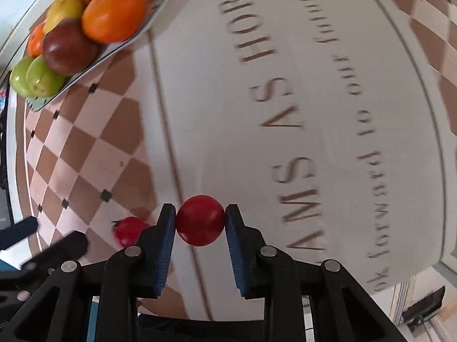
For grasp planning purposes, which is wider in reality, the dark brown fruit near [68, 51] or the small red tomato near [200, 219]?
Answer: the dark brown fruit
Please say whether the small red tomato near [200, 219] appears left or right of the dark brown fruit near [68, 51] in the photo.
Answer: right
With the small red tomato near [200, 219] as the reference, is the dark brown fruit near [68, 51] down or up on screen?
Answer: up
